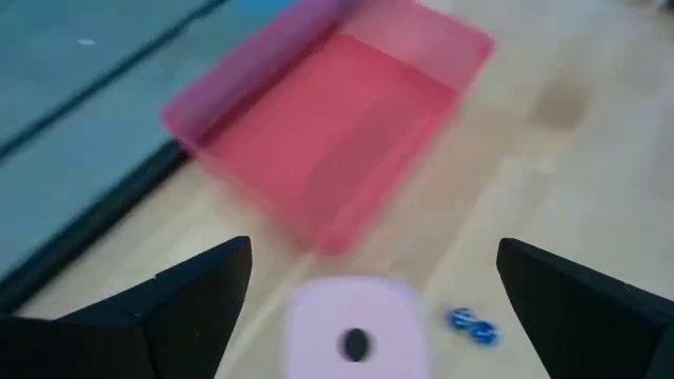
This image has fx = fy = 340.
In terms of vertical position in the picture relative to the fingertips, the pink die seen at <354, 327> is further down.
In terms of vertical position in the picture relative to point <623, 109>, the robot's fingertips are further down.
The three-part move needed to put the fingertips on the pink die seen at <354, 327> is 0.3cm to the left, 7.2cm down and 4.6cm forward.
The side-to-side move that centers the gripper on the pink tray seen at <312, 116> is 3.9cm to the left.
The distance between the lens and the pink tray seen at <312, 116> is 34.7cm.
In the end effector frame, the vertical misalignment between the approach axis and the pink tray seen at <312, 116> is 1.0cm up.
